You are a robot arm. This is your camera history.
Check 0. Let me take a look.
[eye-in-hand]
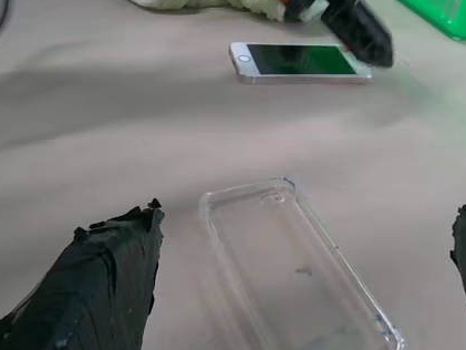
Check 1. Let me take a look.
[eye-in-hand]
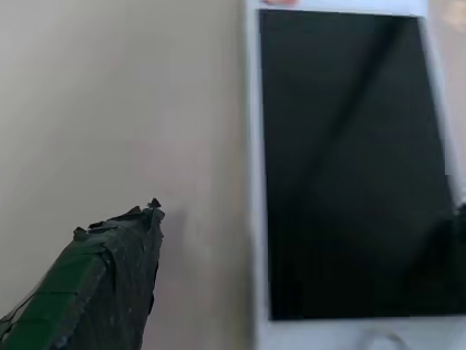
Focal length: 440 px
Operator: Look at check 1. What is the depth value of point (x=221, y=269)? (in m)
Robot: 0.103
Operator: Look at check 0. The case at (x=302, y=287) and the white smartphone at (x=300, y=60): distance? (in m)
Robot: 0.215
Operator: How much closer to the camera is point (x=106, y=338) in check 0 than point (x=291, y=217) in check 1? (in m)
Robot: 0.033
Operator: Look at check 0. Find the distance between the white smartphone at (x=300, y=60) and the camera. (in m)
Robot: 0.363
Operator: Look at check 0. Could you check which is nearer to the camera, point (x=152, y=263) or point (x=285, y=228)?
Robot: point (x=152, y=263)
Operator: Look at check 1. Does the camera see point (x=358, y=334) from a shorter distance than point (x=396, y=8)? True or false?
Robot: true
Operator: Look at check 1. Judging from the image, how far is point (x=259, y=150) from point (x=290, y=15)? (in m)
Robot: 0.048
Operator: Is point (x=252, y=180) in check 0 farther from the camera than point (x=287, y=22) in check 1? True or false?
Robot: true
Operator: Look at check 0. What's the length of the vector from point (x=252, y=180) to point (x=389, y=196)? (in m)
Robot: 0.083
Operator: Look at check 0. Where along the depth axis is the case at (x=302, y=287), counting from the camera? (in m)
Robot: 0.212
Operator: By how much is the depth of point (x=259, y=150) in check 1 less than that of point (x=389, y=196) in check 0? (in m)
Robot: 0.146
